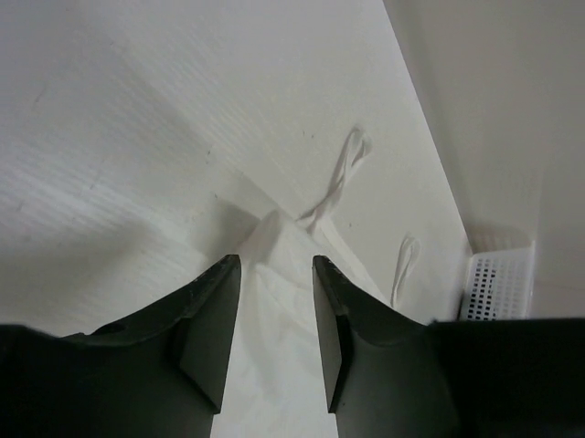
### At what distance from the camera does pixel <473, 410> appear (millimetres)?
It's about 29 mm away.

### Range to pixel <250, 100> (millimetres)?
It's roughly 206 mm from the lens.

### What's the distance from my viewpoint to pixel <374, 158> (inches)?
Roughly 13.2 in from the viewpoint.

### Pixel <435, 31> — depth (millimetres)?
Roughly 367 mm.

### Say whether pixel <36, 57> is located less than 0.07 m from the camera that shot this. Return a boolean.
False

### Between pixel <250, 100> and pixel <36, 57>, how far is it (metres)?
It comes to 0.107 m.

